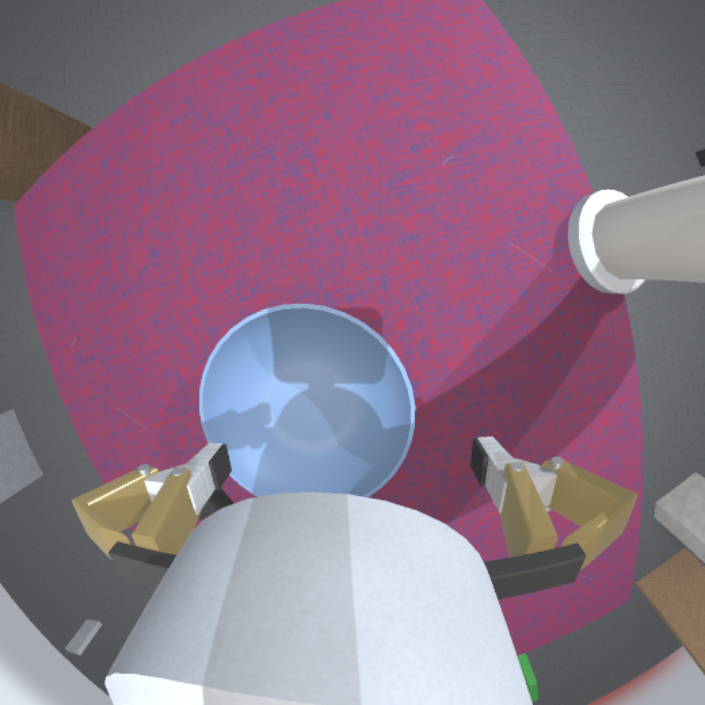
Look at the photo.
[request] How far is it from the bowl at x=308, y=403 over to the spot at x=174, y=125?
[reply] around 10.8 inches
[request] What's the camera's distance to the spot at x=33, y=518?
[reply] around 56.1 inches
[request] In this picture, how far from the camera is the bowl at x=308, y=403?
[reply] around 10.6 inches
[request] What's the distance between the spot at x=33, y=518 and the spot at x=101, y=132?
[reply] around 101.1 inches
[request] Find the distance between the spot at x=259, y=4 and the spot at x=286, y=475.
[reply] around 69.2 inches
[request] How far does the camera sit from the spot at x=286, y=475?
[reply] around 10.4 inches
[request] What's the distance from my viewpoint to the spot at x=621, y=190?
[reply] around 39.4 inches
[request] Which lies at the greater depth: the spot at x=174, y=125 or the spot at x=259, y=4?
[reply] the spot at x=259, y=4
